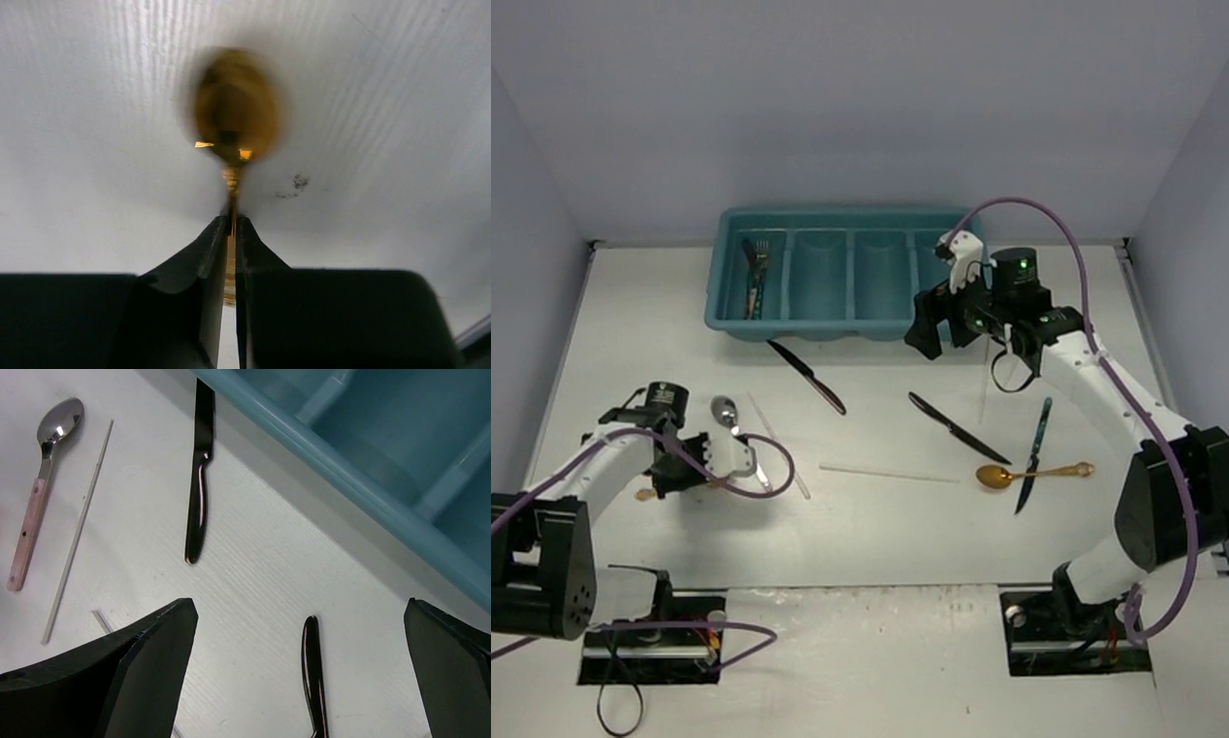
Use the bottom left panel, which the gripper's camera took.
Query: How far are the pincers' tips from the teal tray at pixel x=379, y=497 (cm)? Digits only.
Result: 12.1
